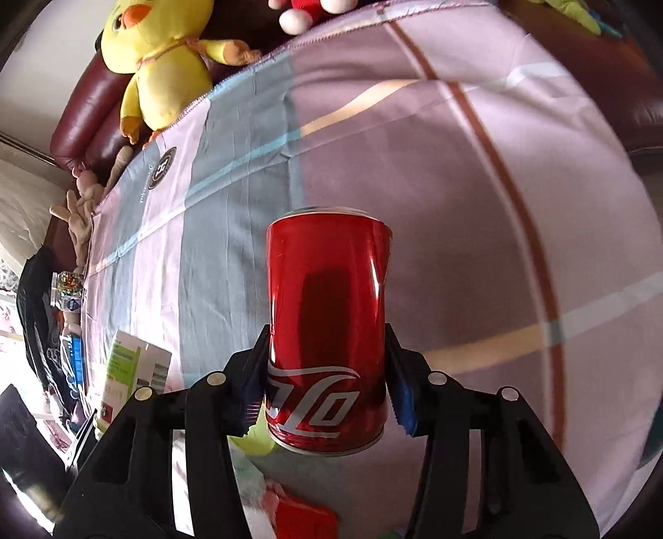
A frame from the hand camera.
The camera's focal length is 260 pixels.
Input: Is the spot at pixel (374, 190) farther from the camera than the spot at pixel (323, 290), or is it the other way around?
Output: The spot at pixel (374, 190).
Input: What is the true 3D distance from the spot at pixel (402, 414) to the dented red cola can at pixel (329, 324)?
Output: 40 millimeters.
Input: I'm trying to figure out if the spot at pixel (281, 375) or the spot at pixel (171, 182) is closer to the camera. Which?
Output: The spot at pixel (281, 375).
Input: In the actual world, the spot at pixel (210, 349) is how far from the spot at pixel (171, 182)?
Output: 248 millimeters.
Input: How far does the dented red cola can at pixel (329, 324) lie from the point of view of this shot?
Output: 81 millimeters.
